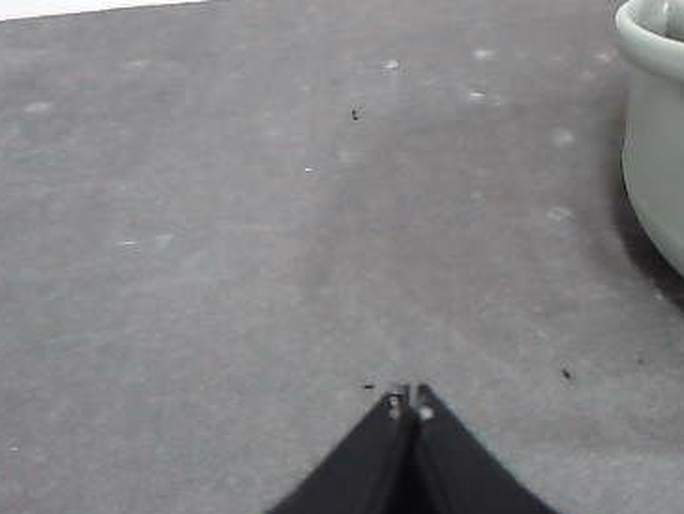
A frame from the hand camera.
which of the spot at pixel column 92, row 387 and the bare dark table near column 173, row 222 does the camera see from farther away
Looks like the bare dark table near column 173, row 222.
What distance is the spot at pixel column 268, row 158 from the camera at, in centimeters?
Depth: 47.7 cm.
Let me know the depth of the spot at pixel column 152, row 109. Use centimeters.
Roughly 55.5 cm from the viewpoint.
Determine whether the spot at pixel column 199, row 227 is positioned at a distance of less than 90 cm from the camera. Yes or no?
Yes
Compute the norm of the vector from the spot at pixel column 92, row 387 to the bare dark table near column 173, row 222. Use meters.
The distance is about 0.119 m.
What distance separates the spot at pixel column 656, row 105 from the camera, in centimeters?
Looks like 30.0 cm.
